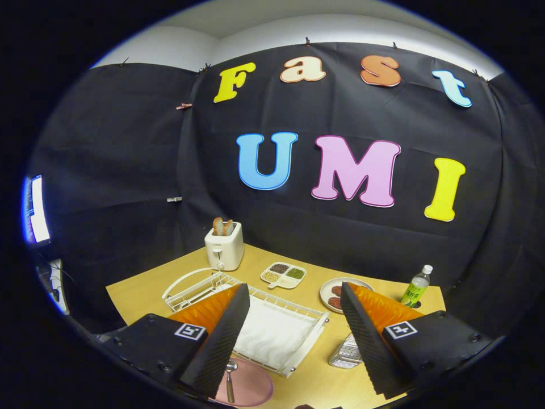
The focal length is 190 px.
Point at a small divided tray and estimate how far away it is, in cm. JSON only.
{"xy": [274, 274], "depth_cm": 66.0}
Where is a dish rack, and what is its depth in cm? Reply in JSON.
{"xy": [307, 313], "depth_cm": 46.6}
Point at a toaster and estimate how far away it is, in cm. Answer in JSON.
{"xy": [223, 246], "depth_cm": 61.2}
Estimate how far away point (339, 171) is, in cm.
73.4
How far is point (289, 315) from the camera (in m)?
0.455
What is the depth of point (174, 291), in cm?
47.6
